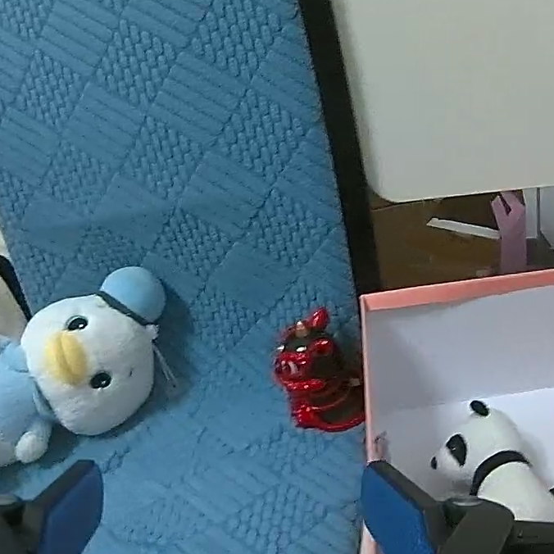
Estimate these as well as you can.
> With y measured upward from the image's bottom edge, which of the pale blue plush duck or the panda comes first when sorting by y ascending?
The panda
> Which vertical rule-of-thirds line is the pale blue plush duck farther from: left or right?
Right
> Hauling the panda over to the pale blue plush duck, which side of the panda is the leading side, right or left?
Left
> Which word wrongly describes where the red trinket is relative to the panda, left or right?
Right
